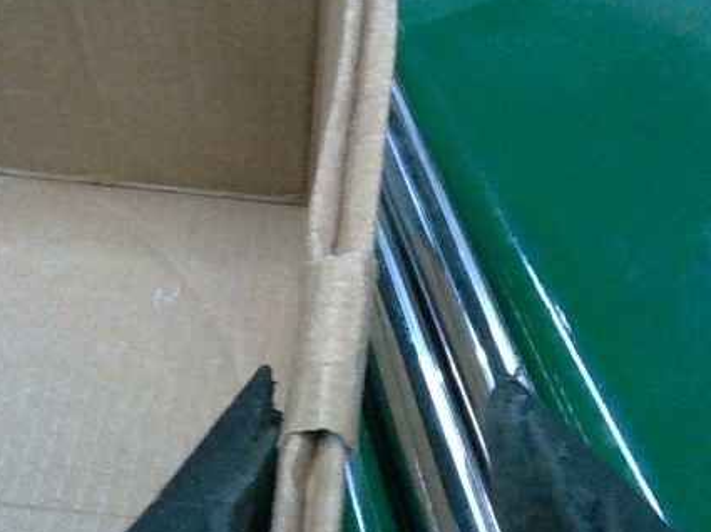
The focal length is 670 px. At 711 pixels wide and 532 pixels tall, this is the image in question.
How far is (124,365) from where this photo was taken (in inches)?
10.38

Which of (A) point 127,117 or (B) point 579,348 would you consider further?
(B) point 579,348

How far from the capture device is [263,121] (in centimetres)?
25.9

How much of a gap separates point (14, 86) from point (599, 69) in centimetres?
33.8

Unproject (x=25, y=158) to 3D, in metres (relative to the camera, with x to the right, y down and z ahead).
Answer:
(-0.150, -0.049, 0.294)

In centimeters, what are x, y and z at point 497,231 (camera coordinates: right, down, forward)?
(7.3, -1.8, 35.0)

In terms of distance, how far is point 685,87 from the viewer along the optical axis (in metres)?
0.422

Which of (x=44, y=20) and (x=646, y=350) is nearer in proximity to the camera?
(x=44, y=20)

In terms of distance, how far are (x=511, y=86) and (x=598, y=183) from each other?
8.2 centimetres

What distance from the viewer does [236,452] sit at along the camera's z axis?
78mm

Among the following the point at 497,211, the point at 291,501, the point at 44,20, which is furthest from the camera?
the point at 497,211

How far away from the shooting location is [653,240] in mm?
356

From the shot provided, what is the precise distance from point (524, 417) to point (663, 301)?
280 mm

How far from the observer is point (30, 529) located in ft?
0.755

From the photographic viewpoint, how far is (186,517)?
7.0 centimetres

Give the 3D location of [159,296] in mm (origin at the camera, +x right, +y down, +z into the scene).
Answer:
(-83, 13, 280)

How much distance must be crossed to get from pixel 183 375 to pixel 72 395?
0.043 m

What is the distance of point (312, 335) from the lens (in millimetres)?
88

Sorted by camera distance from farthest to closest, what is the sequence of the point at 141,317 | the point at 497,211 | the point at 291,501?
1. the point at 497,211
2. the point at 141,317
3. the point at 291,501

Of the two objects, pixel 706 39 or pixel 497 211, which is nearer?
pixel 497 211

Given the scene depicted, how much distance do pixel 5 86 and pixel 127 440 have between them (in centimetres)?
14.6

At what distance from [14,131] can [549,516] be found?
27.5 centimetres

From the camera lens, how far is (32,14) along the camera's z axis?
221 mm
